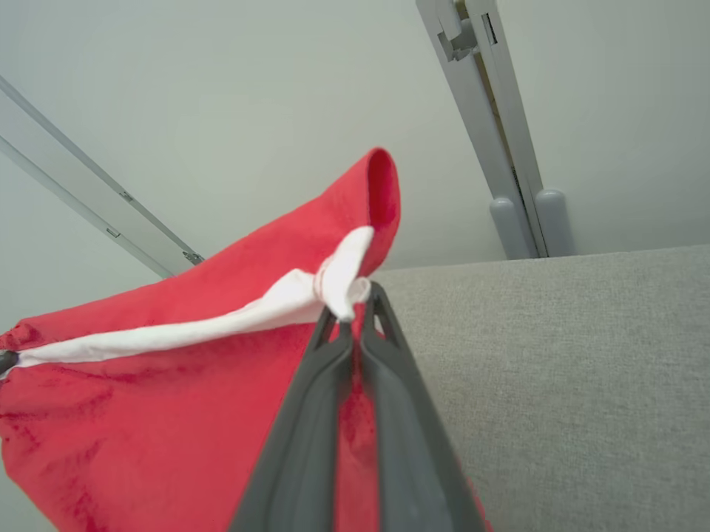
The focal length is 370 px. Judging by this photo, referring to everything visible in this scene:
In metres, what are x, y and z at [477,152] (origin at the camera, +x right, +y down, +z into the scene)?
(0.184, -0.170, 0.551)

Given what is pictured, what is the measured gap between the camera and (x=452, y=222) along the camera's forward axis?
67.4cm

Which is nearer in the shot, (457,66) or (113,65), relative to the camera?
(457,66)

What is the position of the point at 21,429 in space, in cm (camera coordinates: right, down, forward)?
(-21.1, 10.4, 21.7)

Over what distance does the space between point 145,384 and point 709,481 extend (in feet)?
0.98

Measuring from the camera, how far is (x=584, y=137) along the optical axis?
47.6 centimetres

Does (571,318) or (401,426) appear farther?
(571,318)

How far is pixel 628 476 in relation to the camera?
7.58 inches

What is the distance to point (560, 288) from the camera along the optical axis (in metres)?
0.30

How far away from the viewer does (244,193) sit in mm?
841

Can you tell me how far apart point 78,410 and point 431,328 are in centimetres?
26.6

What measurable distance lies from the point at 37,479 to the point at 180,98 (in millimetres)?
679

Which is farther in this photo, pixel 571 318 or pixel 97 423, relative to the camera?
pixel 571 318

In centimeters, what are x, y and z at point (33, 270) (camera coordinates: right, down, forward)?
(-82.5, 1.3, 89.4)

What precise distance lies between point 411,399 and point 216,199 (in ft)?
3.05

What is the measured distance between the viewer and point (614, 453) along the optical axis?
0.665 ft

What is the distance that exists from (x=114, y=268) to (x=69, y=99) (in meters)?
0.47

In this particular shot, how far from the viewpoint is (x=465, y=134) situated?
53.4cm

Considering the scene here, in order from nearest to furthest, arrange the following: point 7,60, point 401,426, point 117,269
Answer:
1. point 401,426
2. point 7,60
3. point 117,269

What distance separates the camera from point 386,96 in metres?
0.53

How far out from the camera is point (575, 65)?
417 millimetres

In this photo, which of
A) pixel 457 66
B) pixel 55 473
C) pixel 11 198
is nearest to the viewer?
pixel 55 473

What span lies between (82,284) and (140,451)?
39.82 inches
